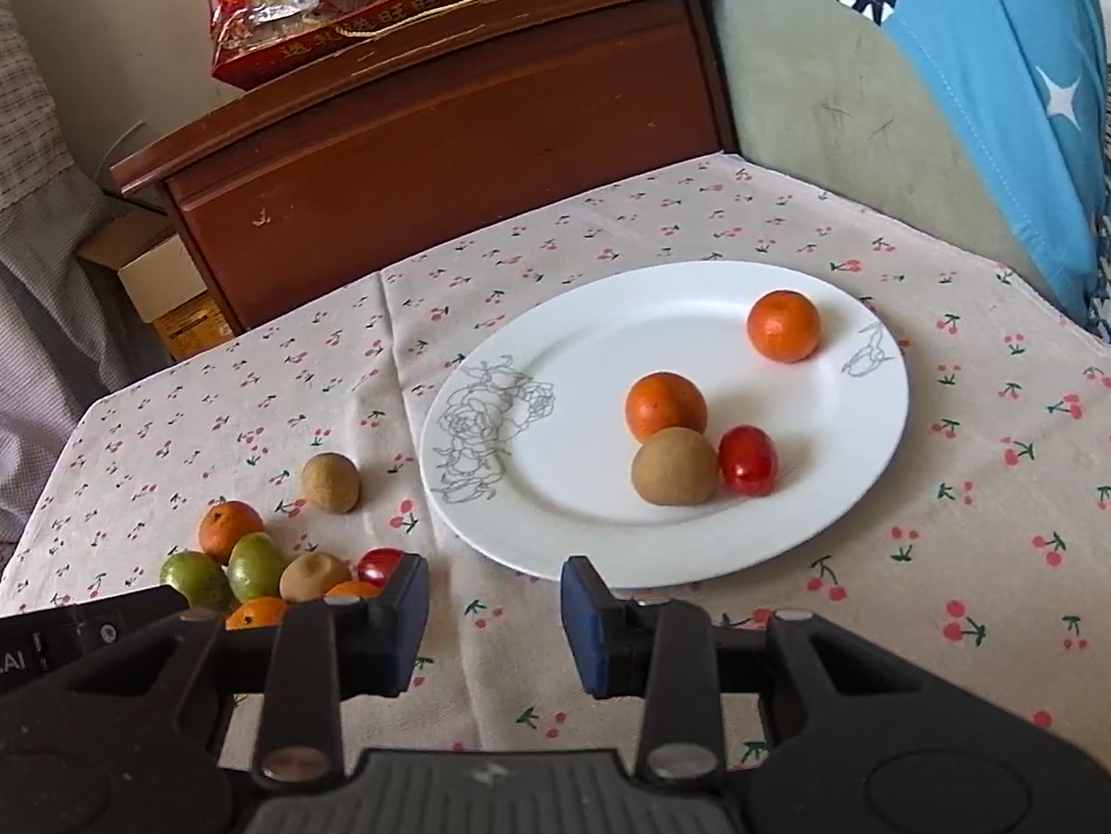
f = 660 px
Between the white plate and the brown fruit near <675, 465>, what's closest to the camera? the brown fruit
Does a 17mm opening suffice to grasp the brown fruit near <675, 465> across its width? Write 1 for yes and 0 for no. 0
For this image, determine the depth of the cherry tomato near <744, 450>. around 207mm
